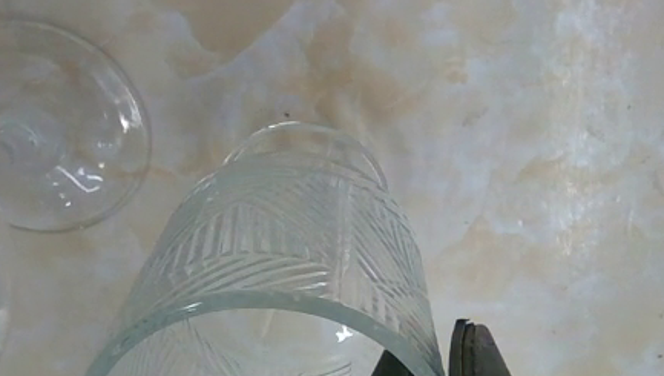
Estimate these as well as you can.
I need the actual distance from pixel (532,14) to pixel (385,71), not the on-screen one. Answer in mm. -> 55
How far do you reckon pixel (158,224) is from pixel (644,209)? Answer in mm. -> 185
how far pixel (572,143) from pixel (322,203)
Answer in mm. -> 132
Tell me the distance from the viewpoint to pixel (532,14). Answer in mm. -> 229
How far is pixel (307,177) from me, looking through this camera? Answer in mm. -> 162
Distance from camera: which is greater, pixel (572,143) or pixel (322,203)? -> pixel (572,143)
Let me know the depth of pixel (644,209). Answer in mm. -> 250
